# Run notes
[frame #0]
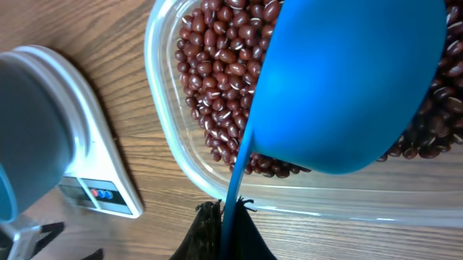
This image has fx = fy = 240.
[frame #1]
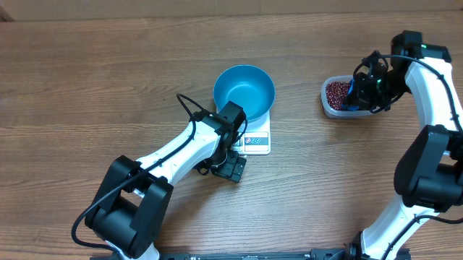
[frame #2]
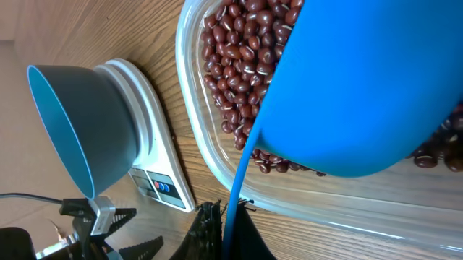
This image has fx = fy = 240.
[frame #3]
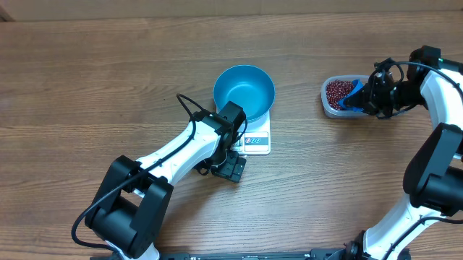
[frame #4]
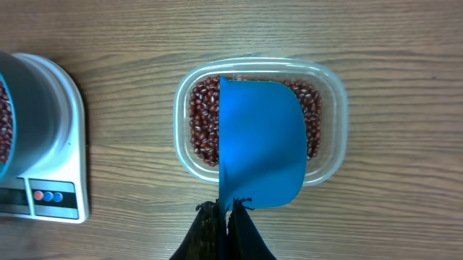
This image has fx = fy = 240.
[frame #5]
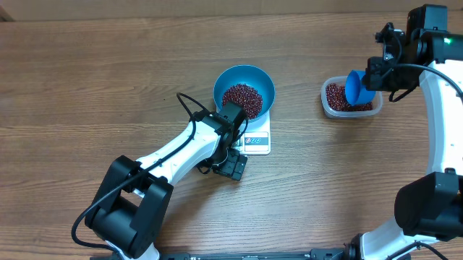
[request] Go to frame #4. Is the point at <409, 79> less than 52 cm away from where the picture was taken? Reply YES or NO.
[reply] YES.
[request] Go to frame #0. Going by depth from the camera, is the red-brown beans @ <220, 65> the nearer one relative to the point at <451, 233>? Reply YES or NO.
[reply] YES.
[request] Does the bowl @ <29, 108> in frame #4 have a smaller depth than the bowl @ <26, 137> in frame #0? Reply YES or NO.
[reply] NO.
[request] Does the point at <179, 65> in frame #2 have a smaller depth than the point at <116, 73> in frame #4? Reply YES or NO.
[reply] YES.
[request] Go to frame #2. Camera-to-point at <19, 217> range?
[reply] Approximately 85.4 cm.
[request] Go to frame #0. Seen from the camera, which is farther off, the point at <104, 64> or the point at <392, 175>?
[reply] The point at <104, 64>.
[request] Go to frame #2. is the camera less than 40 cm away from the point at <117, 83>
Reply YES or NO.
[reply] YES.
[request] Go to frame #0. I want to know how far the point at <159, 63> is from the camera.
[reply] Approximately 11.7 cm.
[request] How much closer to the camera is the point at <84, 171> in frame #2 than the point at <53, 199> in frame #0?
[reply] 7.7 cm.
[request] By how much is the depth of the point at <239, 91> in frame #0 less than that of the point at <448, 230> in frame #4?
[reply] 15.5 cm.
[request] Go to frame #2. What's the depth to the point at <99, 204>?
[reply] Approximately 32.8 cm.
